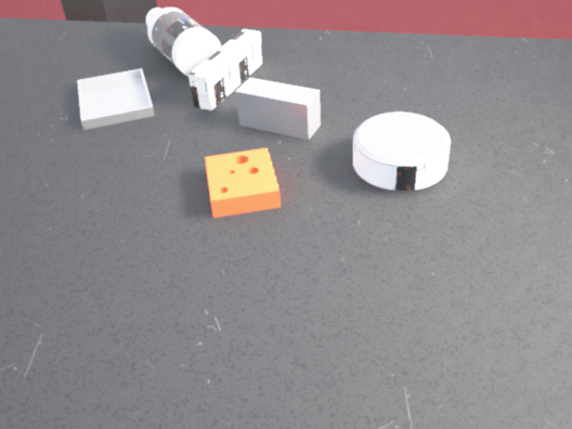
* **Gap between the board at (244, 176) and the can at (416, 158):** 7.4 cm
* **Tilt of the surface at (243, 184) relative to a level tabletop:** 0°
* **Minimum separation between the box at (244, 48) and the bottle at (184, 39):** 1.2 cm
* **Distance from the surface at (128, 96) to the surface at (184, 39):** 9.0 cm
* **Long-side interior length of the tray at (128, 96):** 9.2 cm
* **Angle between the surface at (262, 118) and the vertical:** 0°
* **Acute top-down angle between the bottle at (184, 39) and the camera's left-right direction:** 59°
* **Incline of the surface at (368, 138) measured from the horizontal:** 0°
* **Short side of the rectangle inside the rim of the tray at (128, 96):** 6.9 cm
